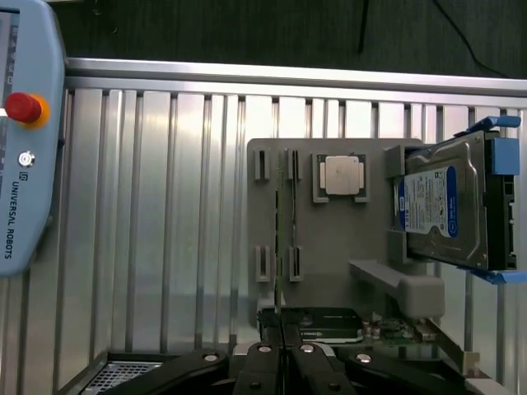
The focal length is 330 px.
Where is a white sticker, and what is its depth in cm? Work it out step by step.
Location: (426, 195)
Opposite edges: (426, 171), (428, 233)
Apparent size = √((428 - 426)² + (233 - 171)²) = 62 px
Physical size ≈ 5.7 cm
Distance from the camera = focal length × physical size / apparent size = 330 × 5.7 / 62 = 30.3 cm
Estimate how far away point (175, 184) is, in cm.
37.5
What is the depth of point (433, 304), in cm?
23.4
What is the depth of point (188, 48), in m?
1.22
